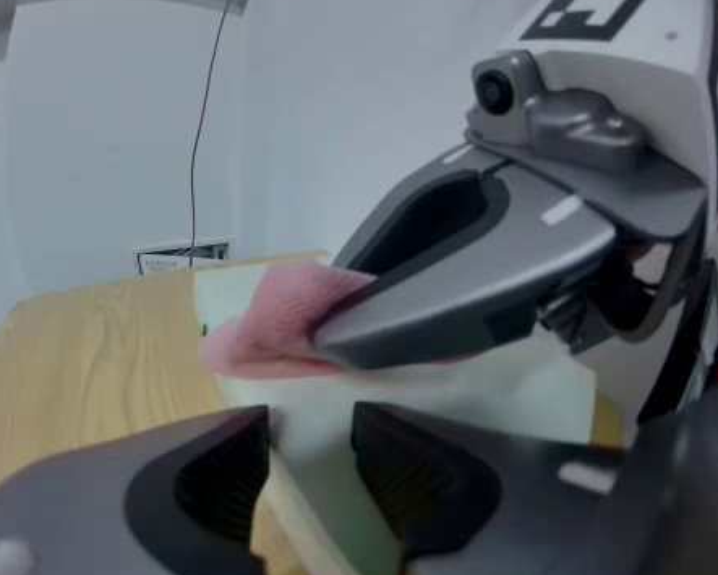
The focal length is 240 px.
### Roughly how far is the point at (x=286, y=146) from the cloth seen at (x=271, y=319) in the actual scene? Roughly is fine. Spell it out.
Six hundred sixty-one millimetres.

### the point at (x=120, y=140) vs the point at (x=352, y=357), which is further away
The point at (x=120, y=140).

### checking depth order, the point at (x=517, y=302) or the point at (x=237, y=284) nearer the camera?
The point at (x=517, y=302).

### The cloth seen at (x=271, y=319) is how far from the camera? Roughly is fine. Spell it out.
Ninety-seven millimetres.

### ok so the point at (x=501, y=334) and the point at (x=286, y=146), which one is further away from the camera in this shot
The point at (x=286, y=146).

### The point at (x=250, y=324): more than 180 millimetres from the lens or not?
No.

